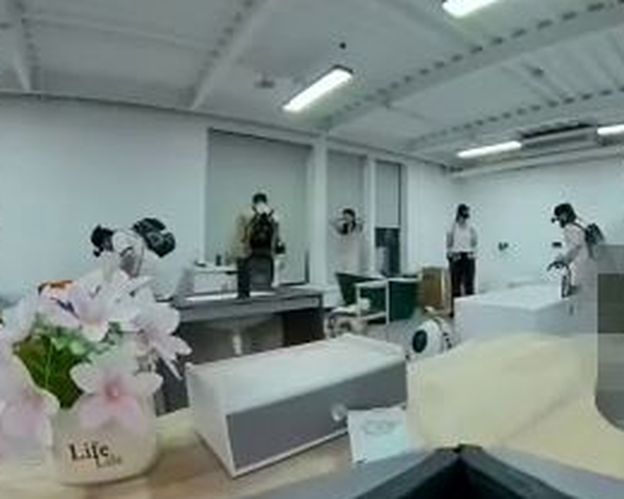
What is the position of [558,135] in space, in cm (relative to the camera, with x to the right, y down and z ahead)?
(307.3, -159.0, 388.3)

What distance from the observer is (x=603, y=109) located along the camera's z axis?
3163 millimetres

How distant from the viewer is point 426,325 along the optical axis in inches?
98.18

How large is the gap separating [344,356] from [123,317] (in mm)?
264

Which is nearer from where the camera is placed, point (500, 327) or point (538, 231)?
point (500, 327)

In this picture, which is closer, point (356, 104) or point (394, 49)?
point (394, 49)

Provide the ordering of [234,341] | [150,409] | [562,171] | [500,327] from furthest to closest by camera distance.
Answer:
[562,171] > [500,327] > [234,341] > [150,409]

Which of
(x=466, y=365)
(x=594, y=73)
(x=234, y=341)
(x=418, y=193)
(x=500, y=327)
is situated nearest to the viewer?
(x=466, y=365)

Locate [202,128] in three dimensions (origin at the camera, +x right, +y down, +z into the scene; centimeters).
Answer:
(-140.0, -148.4, 467.9)

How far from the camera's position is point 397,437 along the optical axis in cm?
31.3

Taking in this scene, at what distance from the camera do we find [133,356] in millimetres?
309

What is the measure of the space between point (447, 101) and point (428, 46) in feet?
4.164

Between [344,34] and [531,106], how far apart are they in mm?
2671

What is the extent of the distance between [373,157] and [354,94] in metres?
1.083

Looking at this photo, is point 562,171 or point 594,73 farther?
point 562,171

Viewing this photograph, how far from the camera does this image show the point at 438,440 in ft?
1.154

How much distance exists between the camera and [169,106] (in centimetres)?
431.4

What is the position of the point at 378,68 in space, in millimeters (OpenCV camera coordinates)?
(592, -1916, 3632)

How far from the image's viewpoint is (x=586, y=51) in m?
2.510

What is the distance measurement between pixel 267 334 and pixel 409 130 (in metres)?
3.883

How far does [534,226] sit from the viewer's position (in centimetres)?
430.0

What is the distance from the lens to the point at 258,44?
3350 mm

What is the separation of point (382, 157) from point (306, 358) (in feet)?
16.681
